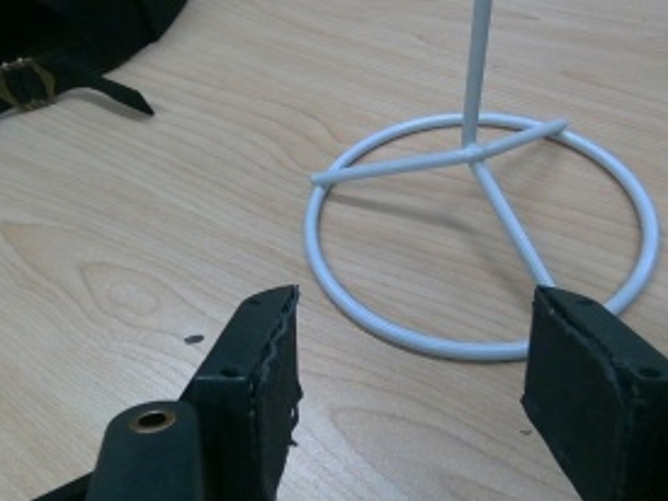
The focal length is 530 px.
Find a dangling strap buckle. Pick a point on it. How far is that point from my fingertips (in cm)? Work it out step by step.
Where the fingertips would meet: pixel (410, 322), depth: about 11.2 cm
Dangling strap buckle: pixel (23, 88), depth: about 29.5 cm
Ahead = object depth - fingertip depth = 29.5 - 11.2 = 18.3 cm
Right of the fingertips: about -20.3 cm
Down from the fingertips: about -12.0 cm
Distance = sqrt(ahead^2 + right^2 + down^2) = sqrt(18.3^2 + (-20.3)^2 + (-12.0)^2) = 29.8 cm
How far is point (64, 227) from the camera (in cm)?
23.1
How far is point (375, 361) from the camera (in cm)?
17.5
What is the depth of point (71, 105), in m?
0.298
